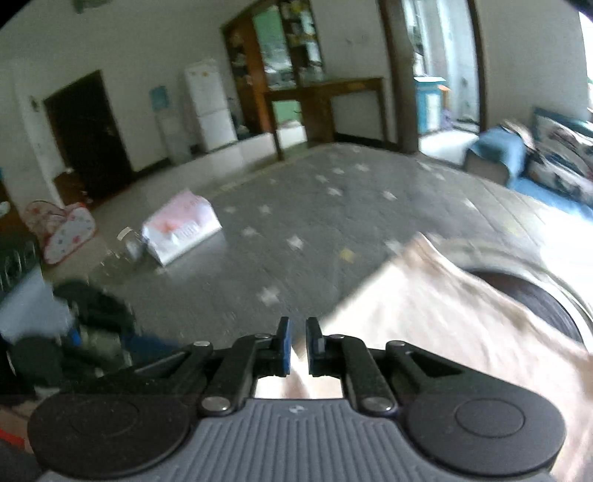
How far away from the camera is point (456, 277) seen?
264 mm

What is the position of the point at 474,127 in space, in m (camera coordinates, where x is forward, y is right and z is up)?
(2.994, 2.529, 1.853)

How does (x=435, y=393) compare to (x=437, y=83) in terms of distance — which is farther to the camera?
(x=437, y=83)

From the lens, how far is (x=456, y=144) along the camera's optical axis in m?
2.455

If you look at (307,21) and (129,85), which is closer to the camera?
(307,21)

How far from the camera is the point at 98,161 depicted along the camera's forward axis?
10.443 feet

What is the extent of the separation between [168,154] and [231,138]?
105.3cm

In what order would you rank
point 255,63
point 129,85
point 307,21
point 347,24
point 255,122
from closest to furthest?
point 347,24
point 307,21
point 129,85
point 255,63
point 255,122

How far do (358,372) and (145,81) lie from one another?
466.7 centimetres

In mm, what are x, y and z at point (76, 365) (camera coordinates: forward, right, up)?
(140, -158, -77)

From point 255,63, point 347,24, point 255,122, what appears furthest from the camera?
point 255,122

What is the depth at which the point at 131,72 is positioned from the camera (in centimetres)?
288.1

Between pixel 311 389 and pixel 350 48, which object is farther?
pixel 350 48

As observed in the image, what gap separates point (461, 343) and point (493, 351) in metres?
0.033

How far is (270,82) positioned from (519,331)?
16.041ft

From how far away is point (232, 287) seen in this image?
32.8cm

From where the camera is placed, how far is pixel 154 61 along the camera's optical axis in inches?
118.21

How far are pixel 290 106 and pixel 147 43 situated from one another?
2666 mm

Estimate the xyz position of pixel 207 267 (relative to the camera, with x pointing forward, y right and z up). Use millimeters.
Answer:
(371, -123, -13)

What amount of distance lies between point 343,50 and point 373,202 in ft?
8.388

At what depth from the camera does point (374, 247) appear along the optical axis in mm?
337

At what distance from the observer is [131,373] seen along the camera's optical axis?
0.062 metres

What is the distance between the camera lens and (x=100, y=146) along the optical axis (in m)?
3.123
